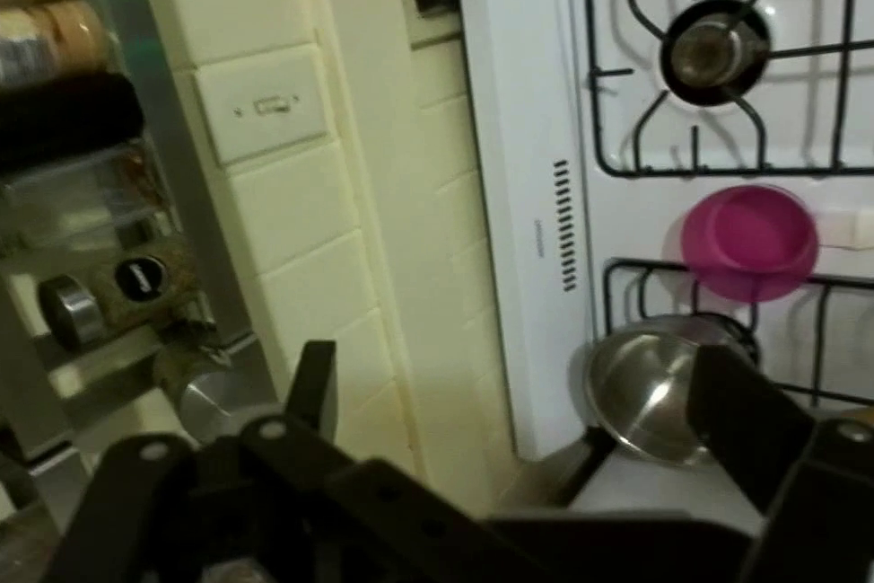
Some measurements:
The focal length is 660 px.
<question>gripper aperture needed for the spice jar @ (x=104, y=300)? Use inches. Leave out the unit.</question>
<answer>1.6</answer>
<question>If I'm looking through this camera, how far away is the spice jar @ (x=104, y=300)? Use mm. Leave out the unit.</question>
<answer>371</answer>
